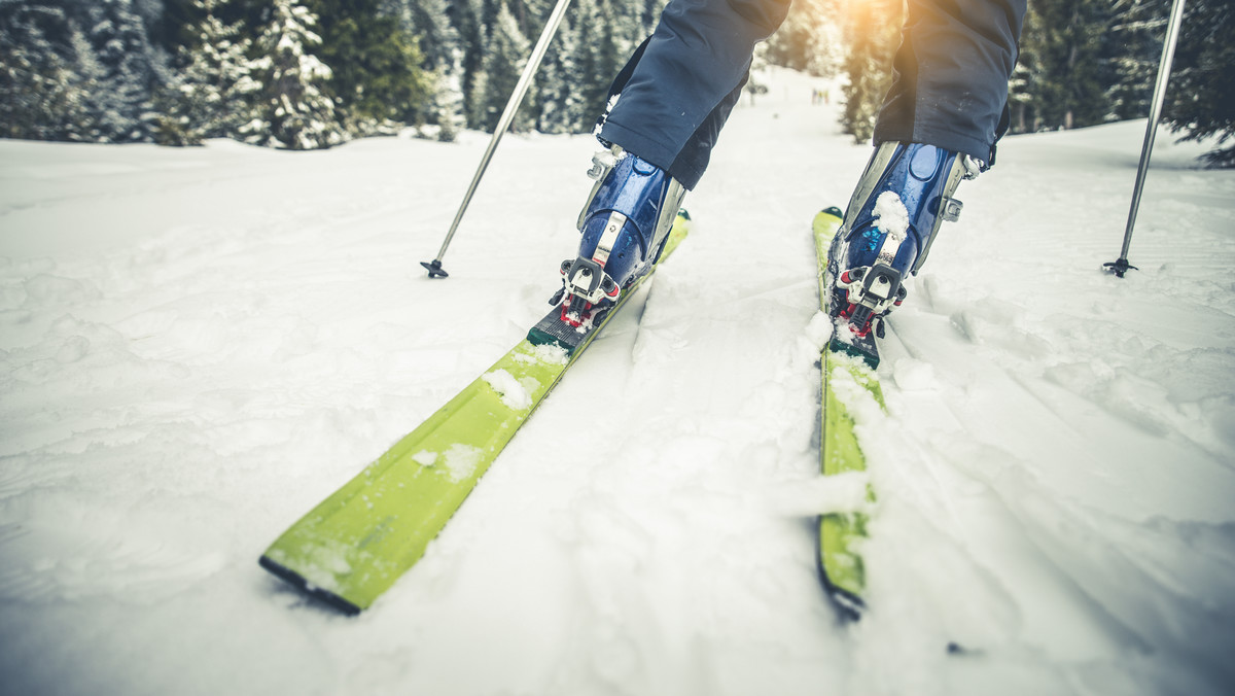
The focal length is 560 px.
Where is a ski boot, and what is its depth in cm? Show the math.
Position in the image: (889, 234)
Edges: (840, 340), (931, 145)
Apparent span = √((931 - 840)² + (340 - 145)²) = 215 px
Physical span ≈ 37.0 cm
Depth = focal length × physical span / apparent span = 560 × 37.0 / 215 = 96.4 cm
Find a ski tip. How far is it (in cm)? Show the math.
Position in the image: (309, 587)
Edges: (258, 559), (357, 614)
Apparent span = √((357 - 258)² + (614 - 559)²) = 113 px
Physical span ≈ 11.2 cm
Depth = focal length × physical span / apparent span = 560 × 11.2 / 113 = 55.5 cm
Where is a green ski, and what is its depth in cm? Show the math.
Position in the image: (426, 473)
Edges: (301, 587), (685, 228)
Apparent span = √((685 - 301)² + (587 - 228)²) = 526 px
Physical span ≈ 63.5 cm
Depth = focal length × physical span / apparent span = 560 × 63.5 / 526 = 67.6 cm
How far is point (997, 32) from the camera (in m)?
0.910
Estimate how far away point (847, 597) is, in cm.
55.3
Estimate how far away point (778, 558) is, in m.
0.604
